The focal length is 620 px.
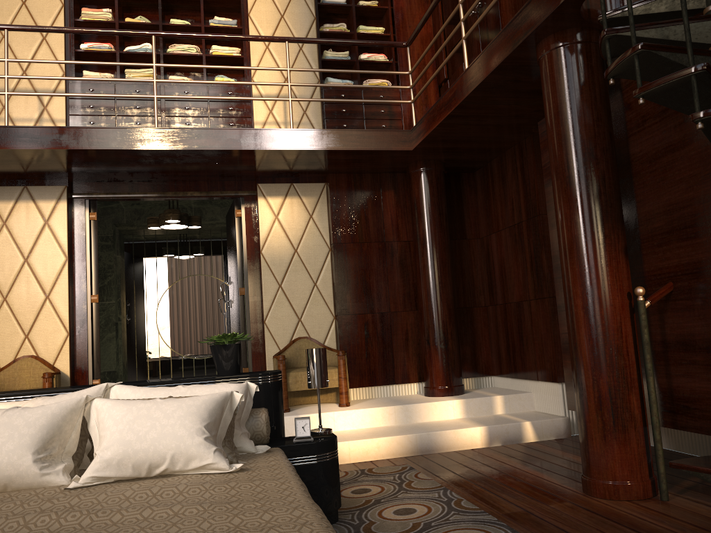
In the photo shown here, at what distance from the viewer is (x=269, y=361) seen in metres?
5.07

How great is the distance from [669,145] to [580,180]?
41cm

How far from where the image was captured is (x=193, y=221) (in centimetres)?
596

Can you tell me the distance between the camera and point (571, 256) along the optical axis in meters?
2.92

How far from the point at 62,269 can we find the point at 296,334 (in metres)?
1.91

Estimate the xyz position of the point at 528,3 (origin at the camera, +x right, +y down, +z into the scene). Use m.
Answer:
(0.85, -1.28, 3.01)

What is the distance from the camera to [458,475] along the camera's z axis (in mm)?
3418

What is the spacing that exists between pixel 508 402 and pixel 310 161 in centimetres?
242

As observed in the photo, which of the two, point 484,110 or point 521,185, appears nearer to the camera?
point 484,110

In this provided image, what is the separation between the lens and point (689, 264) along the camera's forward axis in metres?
2.71

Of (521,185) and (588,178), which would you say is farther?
(521,185)

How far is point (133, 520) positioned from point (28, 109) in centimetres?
435

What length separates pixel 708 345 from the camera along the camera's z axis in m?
2.62

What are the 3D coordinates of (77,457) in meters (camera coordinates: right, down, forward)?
(-0.98, 0.67, 2.17)

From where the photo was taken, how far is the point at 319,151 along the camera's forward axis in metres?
4.65

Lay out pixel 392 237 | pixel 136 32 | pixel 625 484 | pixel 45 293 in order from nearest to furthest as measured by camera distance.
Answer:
pixel 625 484
pixel 136 32
pixel 45 293
pixel 392 237

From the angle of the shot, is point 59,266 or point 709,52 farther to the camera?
point 59,266

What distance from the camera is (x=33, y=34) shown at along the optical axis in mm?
4971

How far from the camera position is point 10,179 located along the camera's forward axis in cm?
482

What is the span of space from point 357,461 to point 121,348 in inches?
139

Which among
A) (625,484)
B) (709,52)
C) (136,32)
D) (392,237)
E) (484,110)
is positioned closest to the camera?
(709,52)

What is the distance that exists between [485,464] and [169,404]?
7.12ft

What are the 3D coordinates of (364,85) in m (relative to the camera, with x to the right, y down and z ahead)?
(0.07, -1.41, 4.80)
